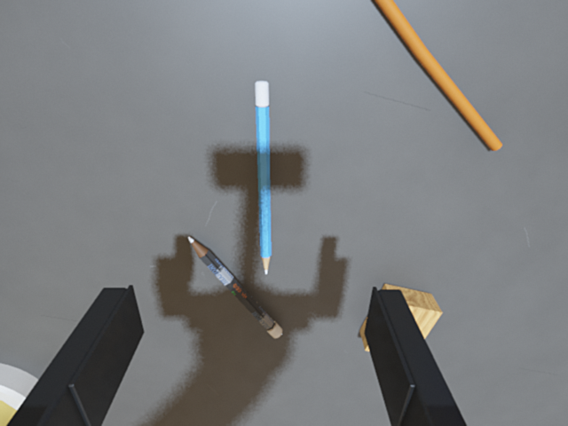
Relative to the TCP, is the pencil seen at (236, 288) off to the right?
No

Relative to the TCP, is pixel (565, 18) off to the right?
Yes

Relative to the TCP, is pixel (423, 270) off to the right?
Yes

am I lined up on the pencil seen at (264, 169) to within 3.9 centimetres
Yes

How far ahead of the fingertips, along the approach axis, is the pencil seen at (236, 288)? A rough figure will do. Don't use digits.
Nine centimetres

